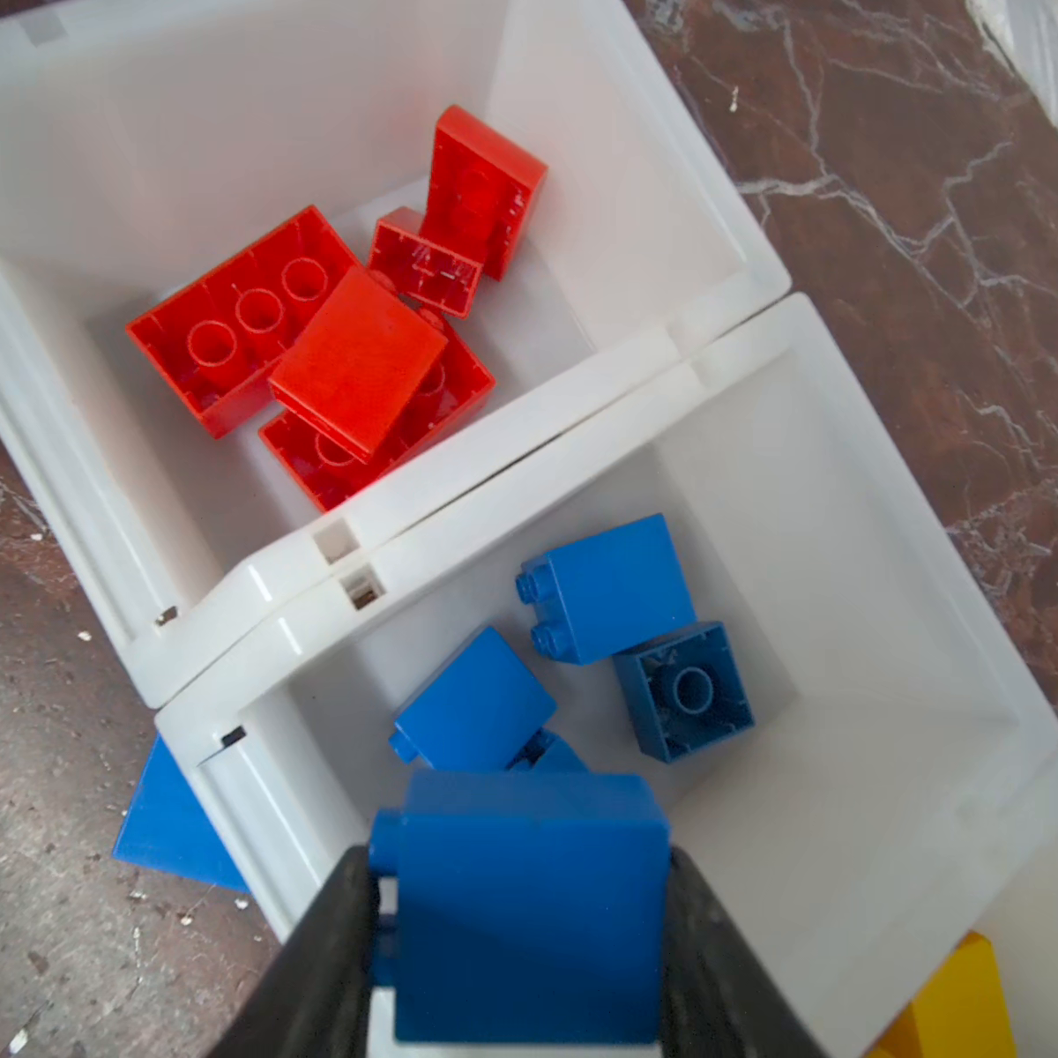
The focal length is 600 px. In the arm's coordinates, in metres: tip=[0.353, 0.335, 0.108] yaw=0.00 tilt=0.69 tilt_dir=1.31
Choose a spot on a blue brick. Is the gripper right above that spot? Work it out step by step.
Blue brick: at (689, 707)
Going straight down, the gripper lands at: (497, 873)
Gap right in the picture ≈ 0.077 m
Gap up in the picture ≈ 0.017 m
Picture right, in the arm's axes = (cos(yaw), sin(yaw)) = (cos(0.00), sin(0.00)) = (1.000, 0.000)
Picture up, in the arm's axes = (-sin(yaw), cos(yaw)) = (0.000, 1.000)
Move = gap right × picture right + gap up × picture up = 0.077 × (1.000, 0.000) + 0.017 × (0.000, 1.000) = (0.077, 0.017) m
Target = tip + move = (0.353, 0.335) + (0.077, 0.017) = (0.430, 0.352) m
Length of the move = √(0.077² + 0.017²) = 0.079 m
Lined up (within 0.02 m)? 0.079 ≥ 0.02, so no
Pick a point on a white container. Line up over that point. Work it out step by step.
White container: at (142, 130)
Going straight down, the gripper lands at: (497, 873)
Gap right in the picture ≈ -0.078 m
Gap up in the picture ≈ 0.147 m
Picture right, in the arm's axes = (cos(yaw), sin(yaw)) = (cos(0.00), sin(0.00)) = (1.000, 0.000)
Picture up, in the arm's axes = (-sin(yaw), cos(yaw)) = (0.000, 1.000)
Move = gap right × picture right + gap up × picture up = -0.078 × (1.000, 0.000) + 0.147 × (0.000, 1.000) = (-0.078, 0.147) m
Target = tip + move = (0.353, 0.335) + (-0.078, 0.147) = (0.275, 0.482) m
Length of the move = √((-0.078)² + 0.147²) = 0.166 m
Lined up before moving (within 0.02 m)? 0.166 ≥ 0.02, so no
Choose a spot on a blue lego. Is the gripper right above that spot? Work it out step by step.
Blue lego: at (607, 592)
Going straight down, the gripper lands at: (497, 873)
Gap right in the picture ≈ 0.045 m
Gap up in the picture ≈ 0.049 m
Picture right, in the arm's axes = (cos(yaw), sin(yaw)) = (cos(0.00), sin(0.00)) = (1.000, 0.000)
Picture up, in the arm's axes = (-sin(yaw), cos(yaw)) = (0.000, 1.000)
Move = gap right × picture right + gap up × picture up = 0.045 × (1.000, 0.000) + 0.049 × (0.000, 1.000) = (0.045, 0.049) m
Target = tip + move = (0.353, 0.335) + (0.045, 0.049) = (0.398, 0.384) m
Length of the move = √(0.045² + 0.049²) = 0.067 m
Lined up (within 0.02 m)? 0.067 ≥ 0.02, so no
